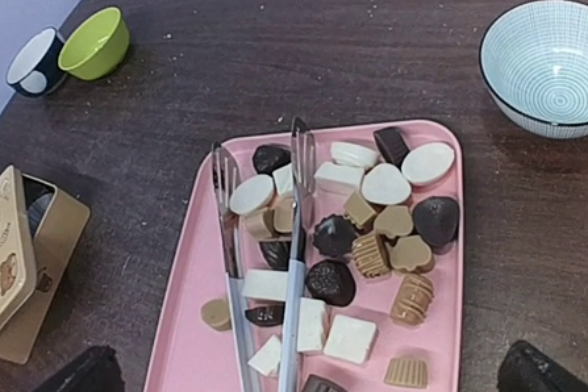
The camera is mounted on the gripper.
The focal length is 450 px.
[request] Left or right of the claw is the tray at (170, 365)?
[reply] left
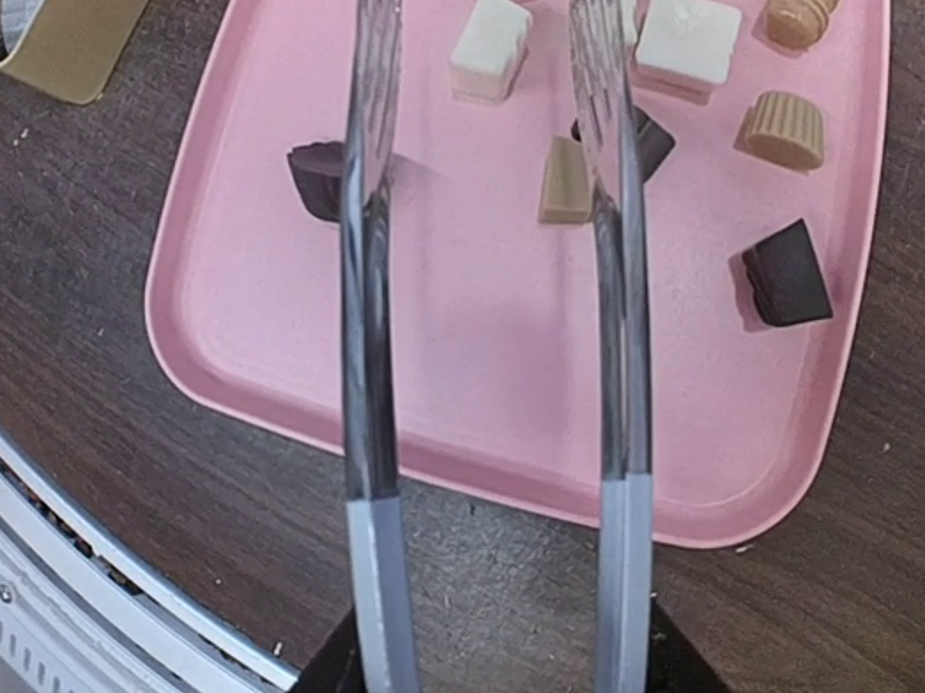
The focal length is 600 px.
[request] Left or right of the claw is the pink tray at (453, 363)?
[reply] left
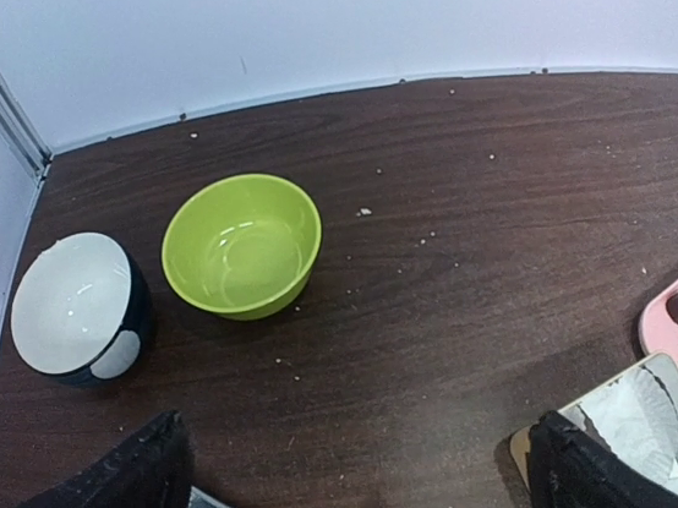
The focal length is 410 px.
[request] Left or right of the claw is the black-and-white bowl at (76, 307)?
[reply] left
